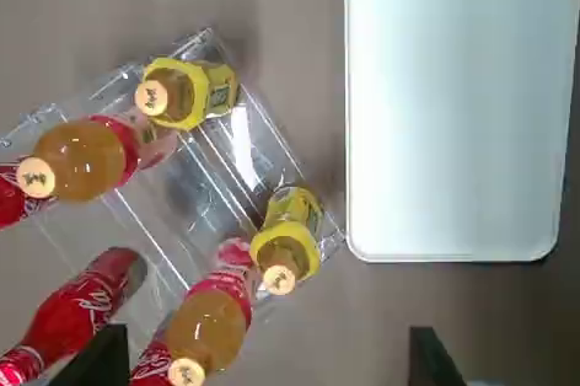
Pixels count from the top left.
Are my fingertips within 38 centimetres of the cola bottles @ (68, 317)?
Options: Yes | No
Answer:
Yes
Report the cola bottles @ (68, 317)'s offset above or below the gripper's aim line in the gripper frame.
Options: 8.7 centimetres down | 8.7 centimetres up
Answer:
8.7 centimetres down
